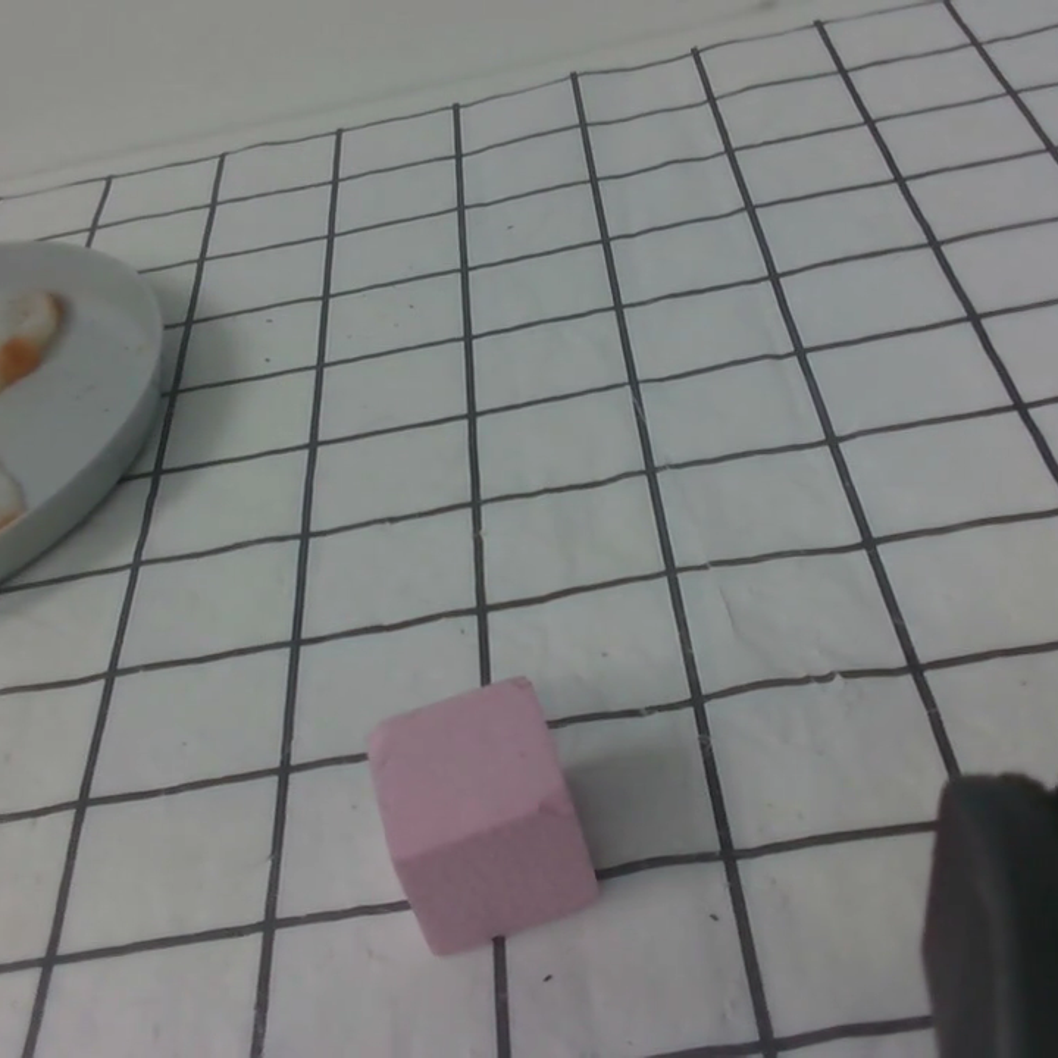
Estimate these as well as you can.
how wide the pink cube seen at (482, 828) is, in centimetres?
3.4 cm
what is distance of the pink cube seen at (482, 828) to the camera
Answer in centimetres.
24.2 cm
